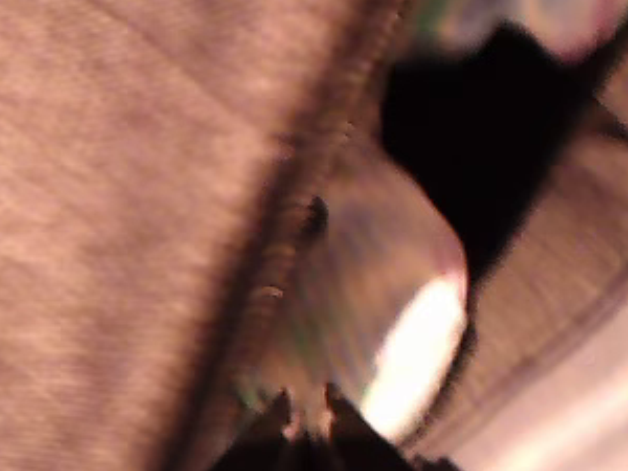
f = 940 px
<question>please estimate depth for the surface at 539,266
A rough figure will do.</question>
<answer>About 27 centimeters.</answer>
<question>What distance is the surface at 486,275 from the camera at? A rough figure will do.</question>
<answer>About 27 centimeters.</answer>
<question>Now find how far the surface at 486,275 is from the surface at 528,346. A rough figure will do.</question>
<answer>About 2 centimeters.</answer>
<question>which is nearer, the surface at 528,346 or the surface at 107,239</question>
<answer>The surface at 107,239.</answer>
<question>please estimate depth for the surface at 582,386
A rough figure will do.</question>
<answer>About 27 centimeters.</answer>
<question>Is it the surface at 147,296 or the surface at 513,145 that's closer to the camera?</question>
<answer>The surface at 147,296.</answer>
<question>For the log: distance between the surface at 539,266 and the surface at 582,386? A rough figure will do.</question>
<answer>About 4 centimeters.</answer>
